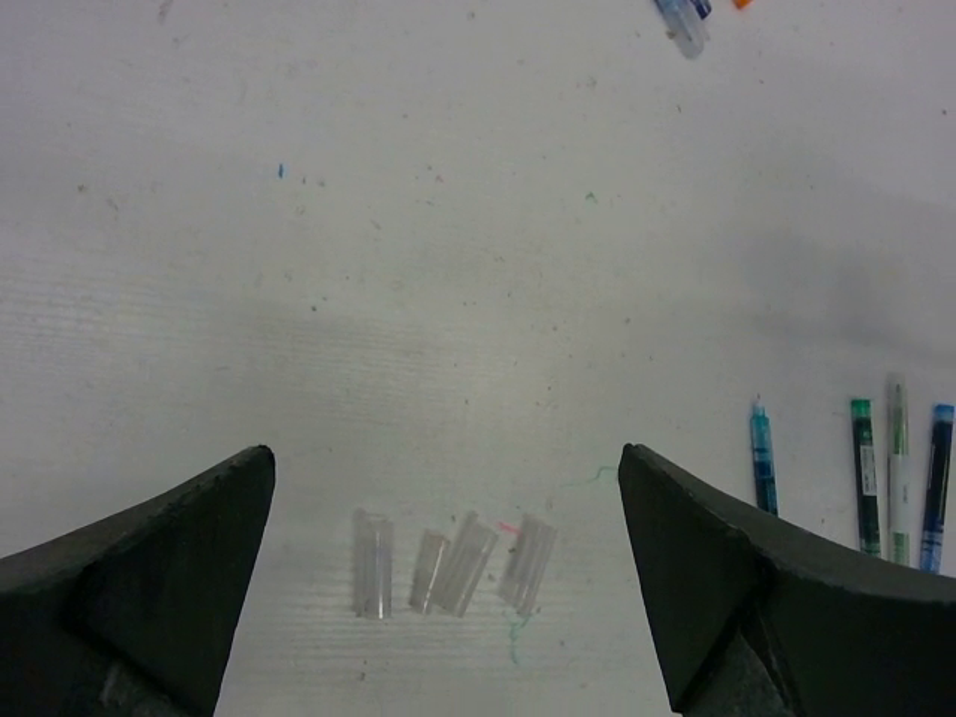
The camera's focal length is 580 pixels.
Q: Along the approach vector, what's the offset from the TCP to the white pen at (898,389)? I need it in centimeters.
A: 15.5 cm.
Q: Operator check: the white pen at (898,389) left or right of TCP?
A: Right.
